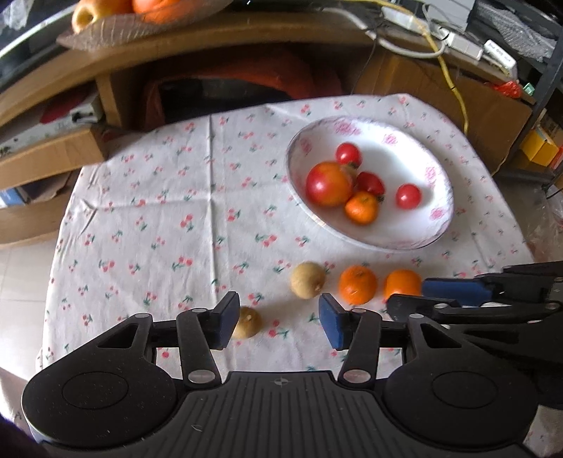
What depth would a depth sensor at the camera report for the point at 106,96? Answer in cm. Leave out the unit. 25.2
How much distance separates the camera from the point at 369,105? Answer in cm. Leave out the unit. 32.9
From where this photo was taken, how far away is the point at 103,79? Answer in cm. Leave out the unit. 23.1
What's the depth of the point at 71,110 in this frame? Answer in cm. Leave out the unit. 24.7
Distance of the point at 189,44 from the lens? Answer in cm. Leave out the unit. 21.7
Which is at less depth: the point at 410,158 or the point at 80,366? point at 80,366
